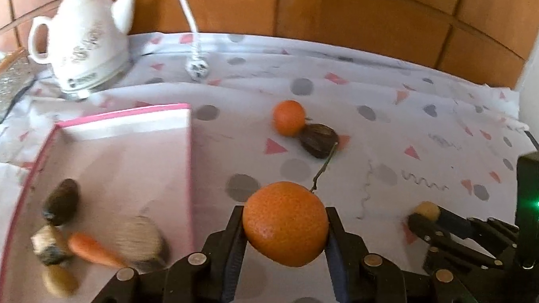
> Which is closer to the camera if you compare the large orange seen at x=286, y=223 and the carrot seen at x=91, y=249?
large orange
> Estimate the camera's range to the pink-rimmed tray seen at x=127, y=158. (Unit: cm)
21.3
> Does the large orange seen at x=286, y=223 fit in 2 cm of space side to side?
No
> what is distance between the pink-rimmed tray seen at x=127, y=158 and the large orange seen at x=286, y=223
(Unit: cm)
20.1
